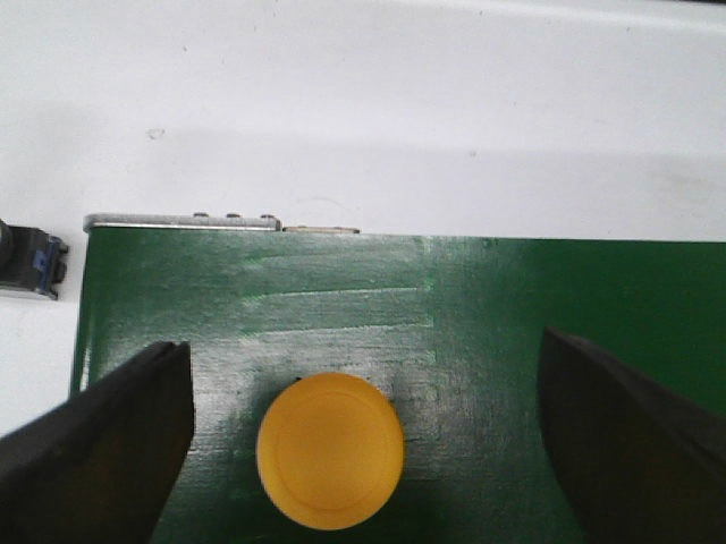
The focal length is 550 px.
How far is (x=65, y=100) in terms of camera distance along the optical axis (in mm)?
312

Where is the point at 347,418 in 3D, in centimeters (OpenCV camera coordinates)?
(-0.4, 4.7, 15.2)

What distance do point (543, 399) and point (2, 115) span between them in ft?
1.054

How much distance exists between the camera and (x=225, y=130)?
12.37 inches

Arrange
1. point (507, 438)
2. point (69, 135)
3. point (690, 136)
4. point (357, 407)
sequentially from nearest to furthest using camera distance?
1. point (357, 407)
2. point (507, 438)
3. point (69, 135)
4. point (690, 136)

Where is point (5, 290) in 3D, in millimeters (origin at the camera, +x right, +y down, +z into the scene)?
(-171, 21, 267)

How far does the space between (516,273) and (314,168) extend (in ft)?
0.432

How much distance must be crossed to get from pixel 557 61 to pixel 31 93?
308mm

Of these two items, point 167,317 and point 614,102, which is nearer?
point 167,317

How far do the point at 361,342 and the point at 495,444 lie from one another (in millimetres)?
66

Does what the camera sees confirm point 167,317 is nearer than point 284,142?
Yes

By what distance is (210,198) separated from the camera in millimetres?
302

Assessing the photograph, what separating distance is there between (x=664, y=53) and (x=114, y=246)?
34.1 centimetres

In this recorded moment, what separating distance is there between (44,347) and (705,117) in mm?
396

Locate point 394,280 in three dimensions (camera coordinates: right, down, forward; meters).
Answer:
(0.013, 0.014, 0.233)

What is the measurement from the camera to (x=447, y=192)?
0.316m

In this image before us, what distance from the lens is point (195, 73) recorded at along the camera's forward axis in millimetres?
323

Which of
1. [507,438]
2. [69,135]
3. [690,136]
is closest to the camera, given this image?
[507,438]

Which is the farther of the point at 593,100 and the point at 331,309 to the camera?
the point at 593,100

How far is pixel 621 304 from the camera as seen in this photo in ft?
0.782

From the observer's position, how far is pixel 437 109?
1.085 ft

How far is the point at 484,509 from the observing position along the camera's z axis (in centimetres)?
21.3

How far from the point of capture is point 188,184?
0.303m
